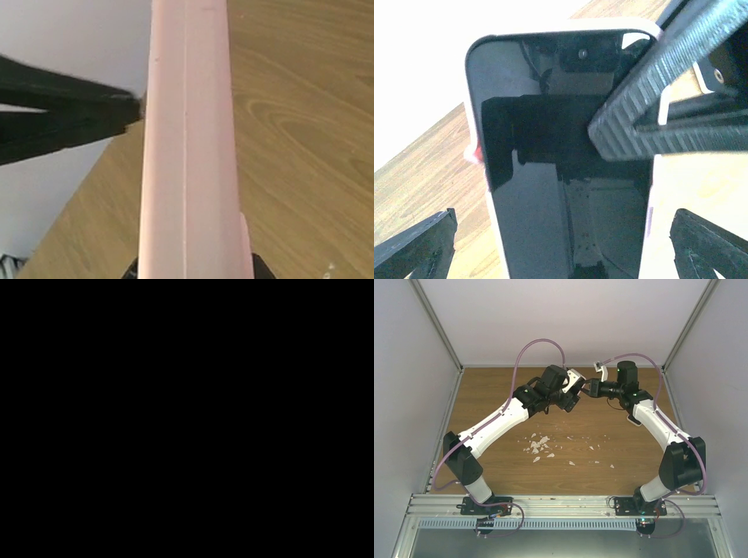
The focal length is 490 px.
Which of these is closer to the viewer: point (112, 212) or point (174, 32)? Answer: point (174, 32)
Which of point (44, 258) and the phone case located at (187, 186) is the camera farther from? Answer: point (44, 258)
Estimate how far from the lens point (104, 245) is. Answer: roughly 631 mm
